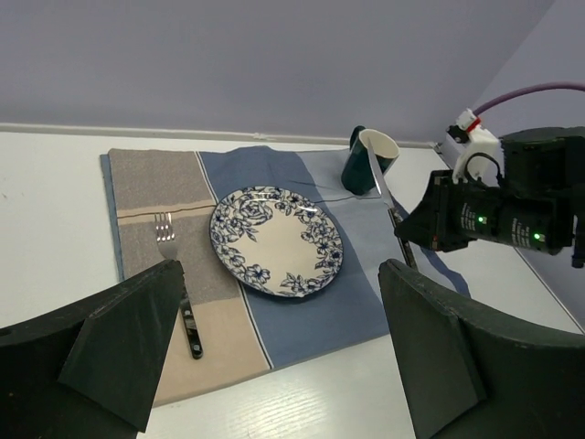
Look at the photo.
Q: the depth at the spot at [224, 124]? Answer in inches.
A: 28.2in from the camera.
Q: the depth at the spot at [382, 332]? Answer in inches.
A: 20.7in from the camera.
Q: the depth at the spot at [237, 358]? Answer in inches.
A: 17.1in from the camera.
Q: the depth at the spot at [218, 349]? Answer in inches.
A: 17.1in from the camera.
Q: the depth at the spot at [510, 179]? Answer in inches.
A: 13.4in from the camera.
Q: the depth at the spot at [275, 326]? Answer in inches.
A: 18.8in from the camera.
